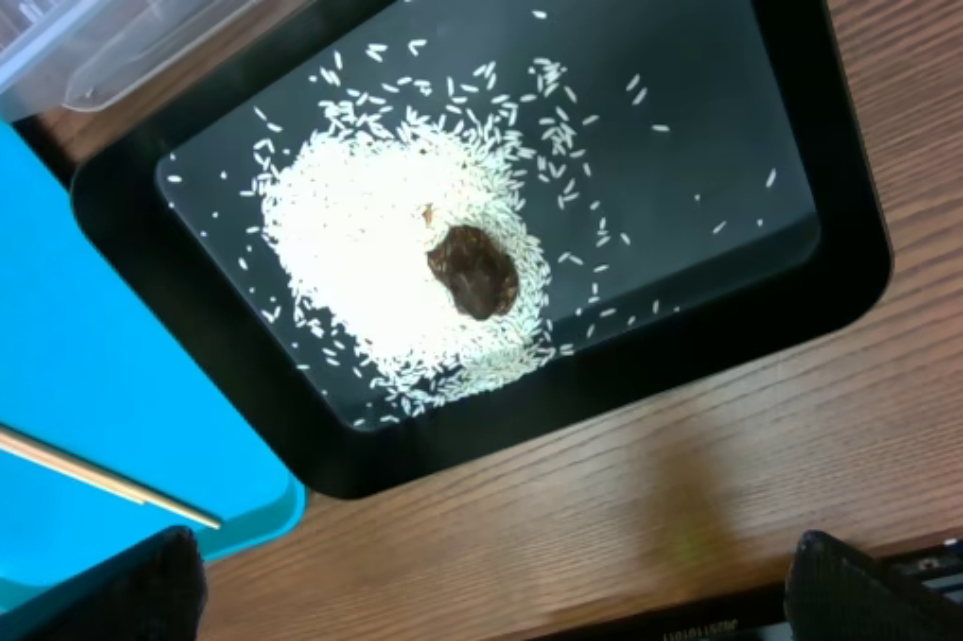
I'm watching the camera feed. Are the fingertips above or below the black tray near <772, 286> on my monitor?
below
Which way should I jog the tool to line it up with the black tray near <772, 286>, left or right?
right
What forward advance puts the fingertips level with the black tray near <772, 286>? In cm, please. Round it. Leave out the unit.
17
